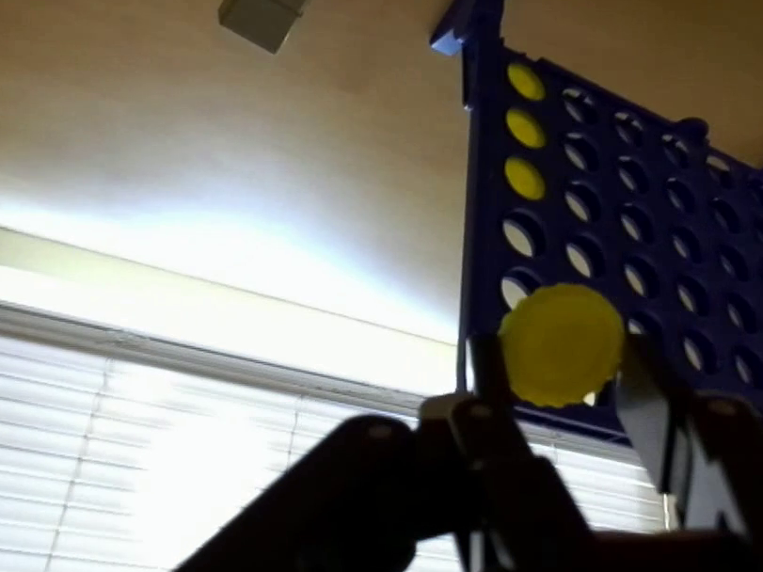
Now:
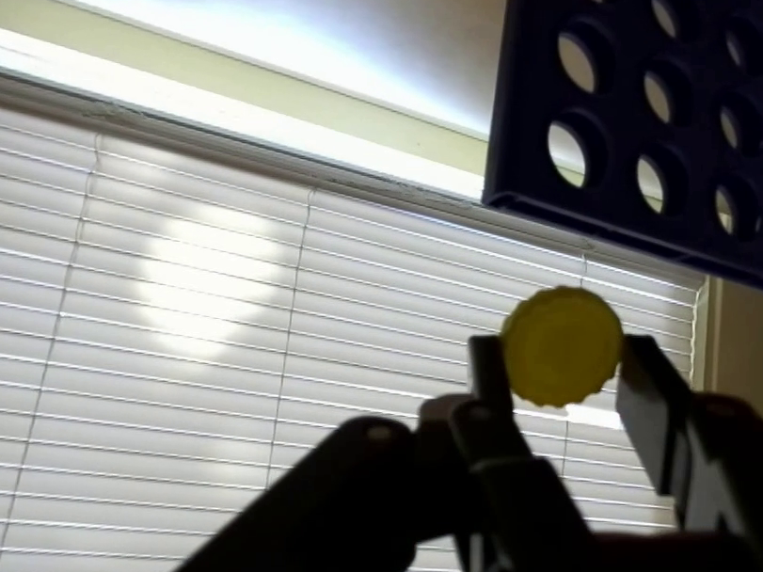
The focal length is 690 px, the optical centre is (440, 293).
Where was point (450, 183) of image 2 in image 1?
[424, 385]
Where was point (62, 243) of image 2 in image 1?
[67, 459]
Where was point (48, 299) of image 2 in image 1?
[49, 515]
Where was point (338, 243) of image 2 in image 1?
hidden
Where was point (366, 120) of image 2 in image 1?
[347, 334]
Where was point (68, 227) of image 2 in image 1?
[73, 444]
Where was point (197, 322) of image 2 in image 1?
[188, 532]
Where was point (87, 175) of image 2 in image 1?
[94, 395]
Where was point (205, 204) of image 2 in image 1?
[200, 416]
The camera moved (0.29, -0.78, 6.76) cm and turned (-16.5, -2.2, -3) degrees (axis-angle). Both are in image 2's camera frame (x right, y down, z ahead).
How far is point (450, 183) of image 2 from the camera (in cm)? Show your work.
In image 1: (424, 385)
Lens distortion: small
With the camera's turn undone = (424, 385) rotated by (16.5, 2.2, 3) degrees = (451, 185)
Disparity in y = 185 - 183 = 2 px, too small to triangulate
Depth ~ 77.9 cm
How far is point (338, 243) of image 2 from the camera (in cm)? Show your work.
In image 1: hidden, so can't triangulate
Depth ~ 68.5 cm
